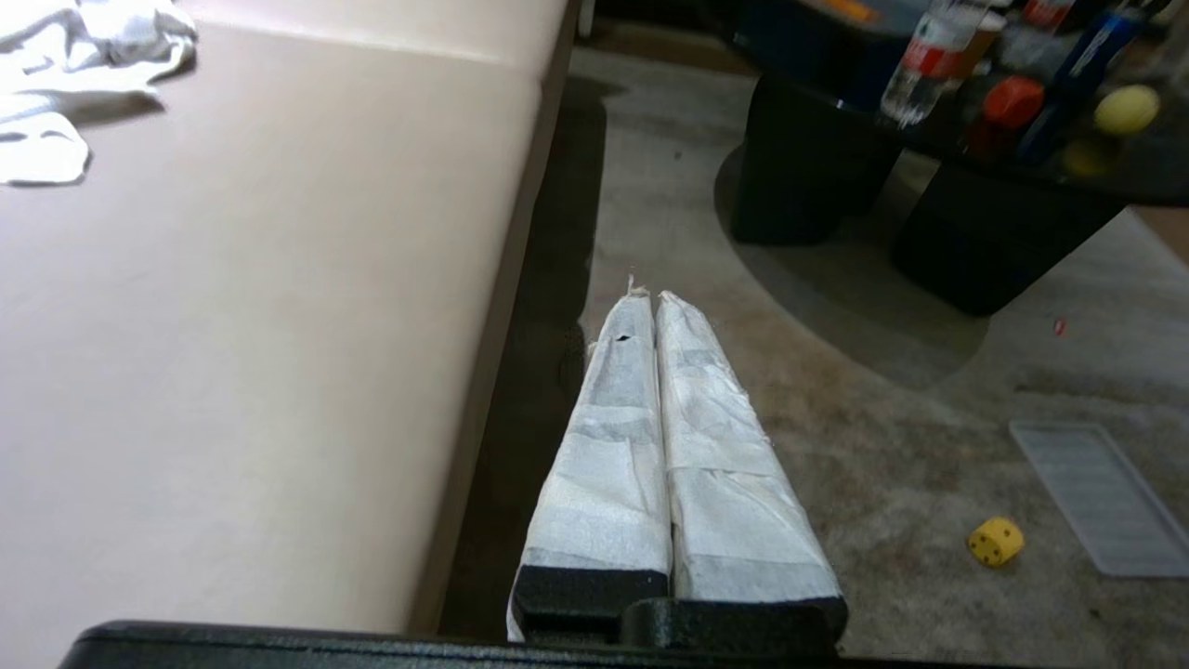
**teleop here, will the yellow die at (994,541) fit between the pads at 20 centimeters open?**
yep

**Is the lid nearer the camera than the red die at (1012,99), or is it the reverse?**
the red die

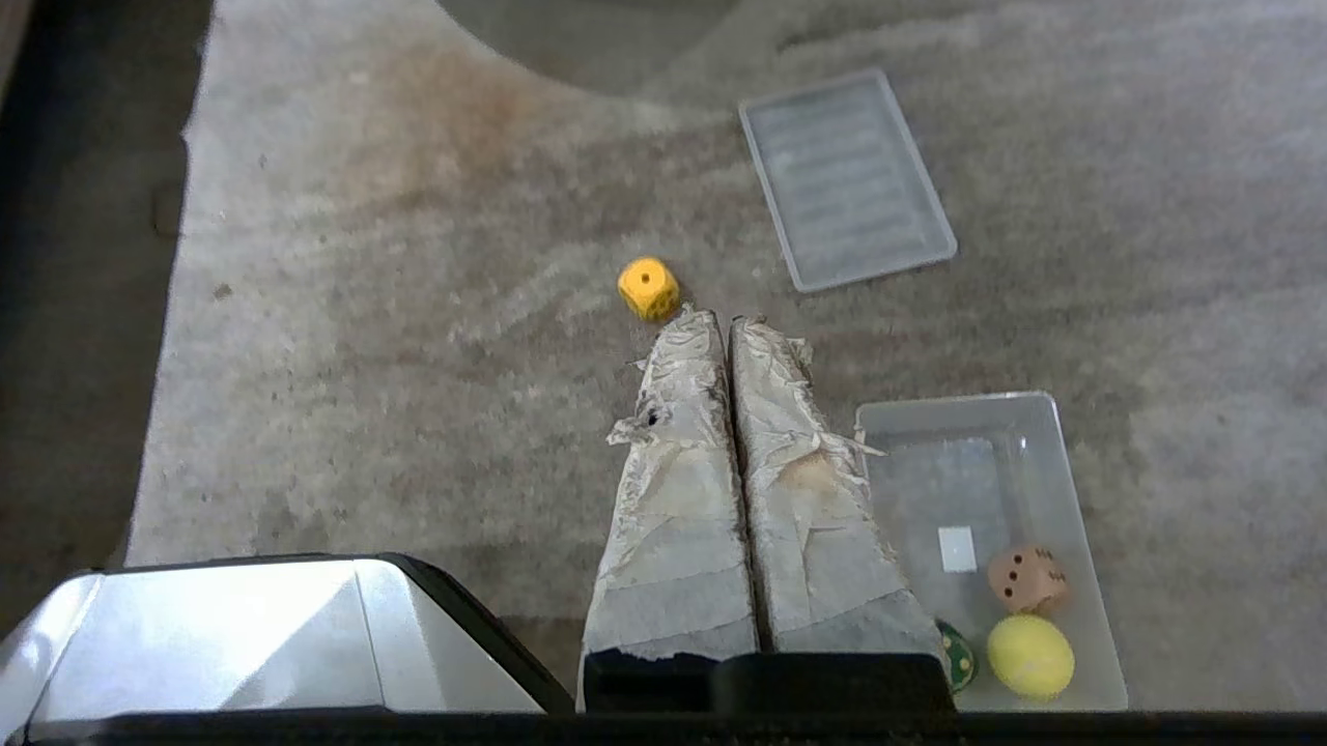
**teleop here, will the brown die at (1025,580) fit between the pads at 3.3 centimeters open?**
nope

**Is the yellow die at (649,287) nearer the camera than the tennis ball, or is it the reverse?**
the tennis ball

